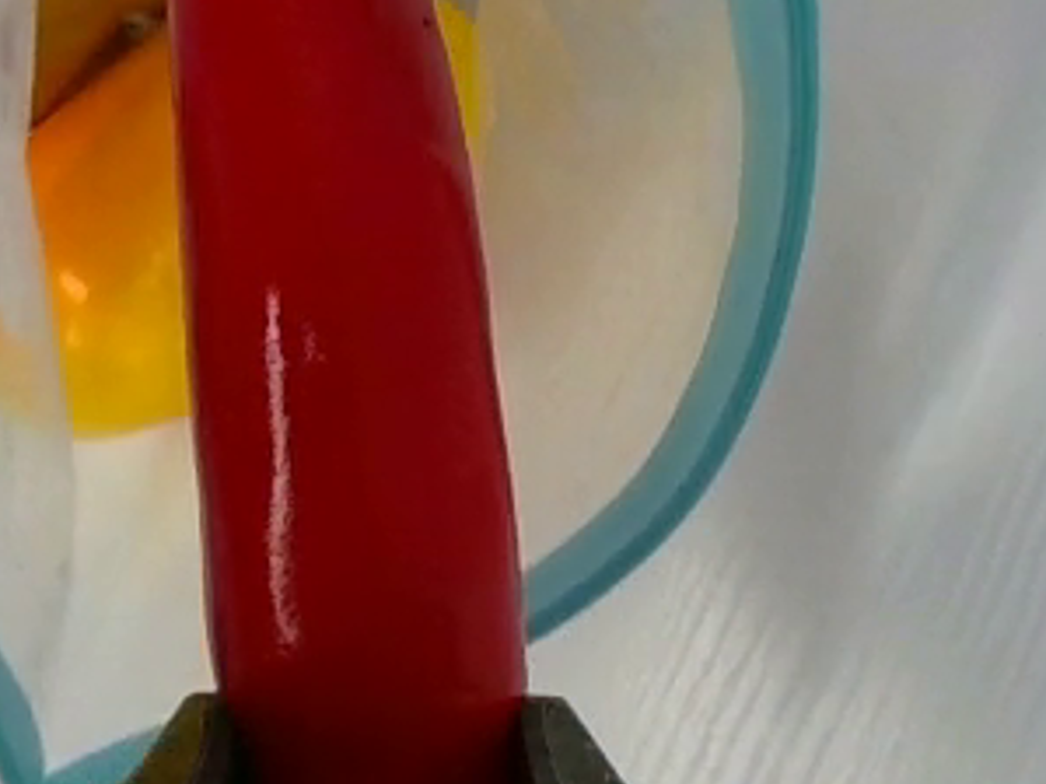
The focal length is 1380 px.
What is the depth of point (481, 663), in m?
0.13
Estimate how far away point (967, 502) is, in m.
0.23
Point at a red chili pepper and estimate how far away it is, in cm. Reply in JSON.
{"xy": [337, 351], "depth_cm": 12.3}
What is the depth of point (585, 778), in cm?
11.8
